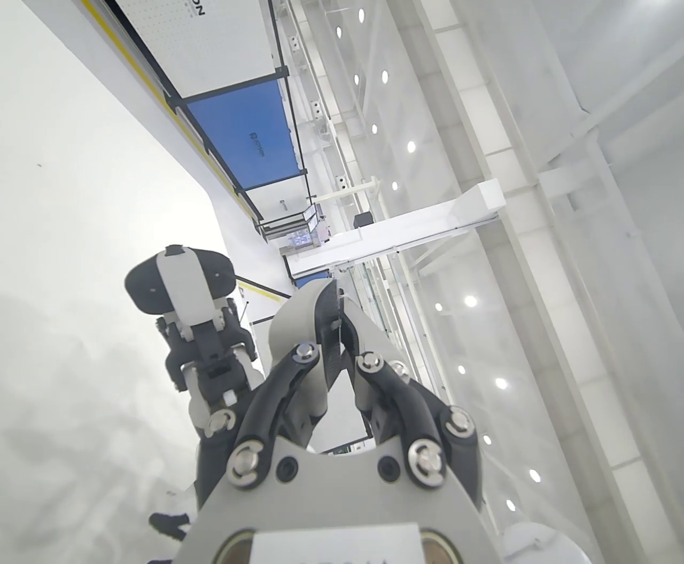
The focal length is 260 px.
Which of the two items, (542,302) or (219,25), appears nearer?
(219,25)

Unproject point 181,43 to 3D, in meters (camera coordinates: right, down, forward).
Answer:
(-1.082, -1.743, 1.596)

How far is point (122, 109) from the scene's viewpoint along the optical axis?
37.7 cm

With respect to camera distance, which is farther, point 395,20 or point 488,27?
point 395,20

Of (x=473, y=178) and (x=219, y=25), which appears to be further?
(x=473, y=178)

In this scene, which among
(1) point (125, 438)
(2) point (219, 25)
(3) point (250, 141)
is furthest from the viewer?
(3) point (250, 141)

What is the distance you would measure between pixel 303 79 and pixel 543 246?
5376 millimetres

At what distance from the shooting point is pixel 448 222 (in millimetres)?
3806

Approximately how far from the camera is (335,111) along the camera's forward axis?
210.57 inches

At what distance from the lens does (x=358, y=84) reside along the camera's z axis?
5.03 m

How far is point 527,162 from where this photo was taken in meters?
2.88

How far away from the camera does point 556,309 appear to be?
9.102 feet

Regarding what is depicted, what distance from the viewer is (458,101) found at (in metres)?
3.14

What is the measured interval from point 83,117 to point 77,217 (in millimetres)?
154

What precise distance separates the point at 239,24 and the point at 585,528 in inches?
252.52

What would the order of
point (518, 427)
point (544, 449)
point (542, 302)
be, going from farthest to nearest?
point (518, 427) → point (544, 449) → point (542, 302)

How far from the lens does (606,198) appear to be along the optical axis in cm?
230.7

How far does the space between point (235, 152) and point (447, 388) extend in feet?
18.50

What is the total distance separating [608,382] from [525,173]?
2616mm

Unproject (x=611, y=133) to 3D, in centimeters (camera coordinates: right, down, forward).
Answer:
(252.0, -154.0, 212.3)

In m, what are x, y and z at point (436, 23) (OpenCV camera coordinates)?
(1.300, -3.707, 3.151)

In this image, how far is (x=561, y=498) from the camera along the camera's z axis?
10.668 ft

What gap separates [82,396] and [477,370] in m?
5.25
